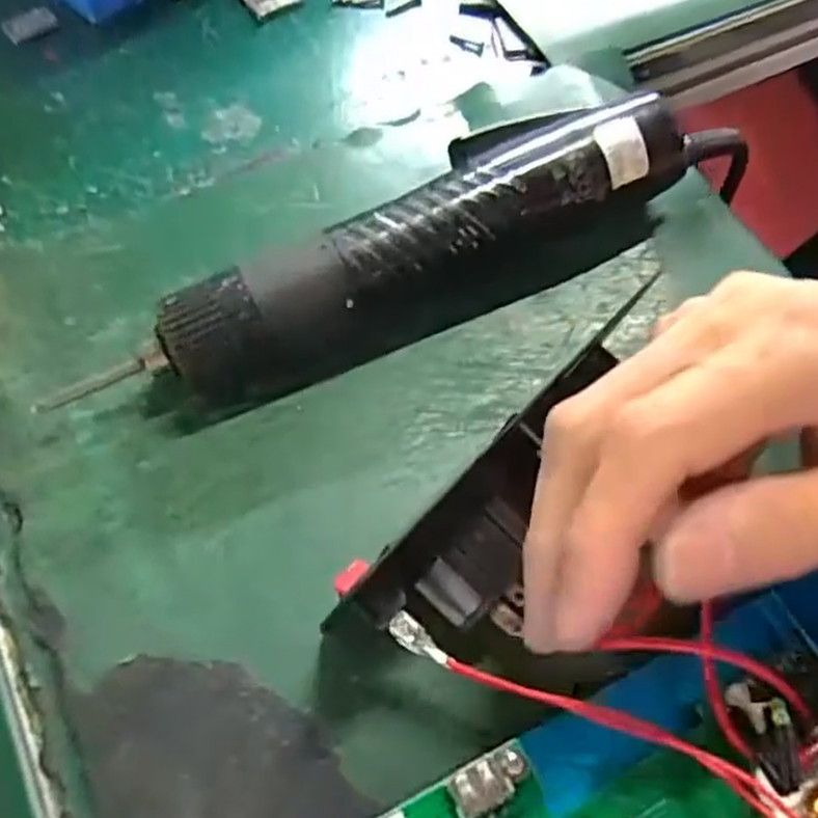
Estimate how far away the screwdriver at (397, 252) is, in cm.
27.6
